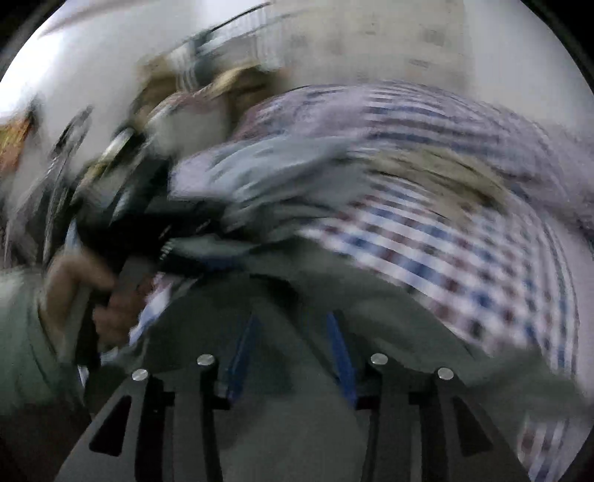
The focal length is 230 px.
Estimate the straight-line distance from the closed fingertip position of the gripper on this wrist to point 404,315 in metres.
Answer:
0.119

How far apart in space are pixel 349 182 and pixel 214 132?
1.145 metres

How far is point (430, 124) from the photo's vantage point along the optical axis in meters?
0.499

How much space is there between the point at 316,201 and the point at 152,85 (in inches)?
62.26

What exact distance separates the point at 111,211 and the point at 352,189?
0.384 m

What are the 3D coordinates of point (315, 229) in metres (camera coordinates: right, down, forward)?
(0.035, -0.044, 0.358)

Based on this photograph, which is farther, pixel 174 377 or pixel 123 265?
pixel 123 265

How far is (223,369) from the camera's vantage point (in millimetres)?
76

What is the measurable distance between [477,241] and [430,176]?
0.675ft

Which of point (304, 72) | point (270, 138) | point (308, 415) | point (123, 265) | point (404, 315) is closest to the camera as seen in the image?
point (308, 415)

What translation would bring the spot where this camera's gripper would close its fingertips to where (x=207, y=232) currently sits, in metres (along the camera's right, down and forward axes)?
(-0.076, -0.058, 0.061)

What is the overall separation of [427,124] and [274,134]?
23.80 inches

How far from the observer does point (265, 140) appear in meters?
0.417

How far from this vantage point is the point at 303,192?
1.223ft

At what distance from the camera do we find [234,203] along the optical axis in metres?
0.350

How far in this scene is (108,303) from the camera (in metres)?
0.134

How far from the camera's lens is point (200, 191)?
0.527 meters

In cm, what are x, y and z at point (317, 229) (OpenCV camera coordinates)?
(3.8, -4.4, 35.6)

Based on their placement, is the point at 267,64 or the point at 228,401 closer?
the point at 228,401

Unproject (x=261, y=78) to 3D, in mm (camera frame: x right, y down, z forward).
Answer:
(-211, -1175, 1157)

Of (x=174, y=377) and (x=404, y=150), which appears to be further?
(x=404, y=150)

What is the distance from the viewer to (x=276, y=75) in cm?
120.2

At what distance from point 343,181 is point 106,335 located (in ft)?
1.380

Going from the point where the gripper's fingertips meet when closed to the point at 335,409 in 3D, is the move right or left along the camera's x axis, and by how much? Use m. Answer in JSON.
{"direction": "right", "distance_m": 0.026}

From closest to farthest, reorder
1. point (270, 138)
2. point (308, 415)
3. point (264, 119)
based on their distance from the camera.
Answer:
1. point (308, 415)
2. point (270, 138)
3. point (264, 119)

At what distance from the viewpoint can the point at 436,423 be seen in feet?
0.149

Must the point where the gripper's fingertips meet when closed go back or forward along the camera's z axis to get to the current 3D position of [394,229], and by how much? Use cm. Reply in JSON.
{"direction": "forward", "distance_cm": 20.8}
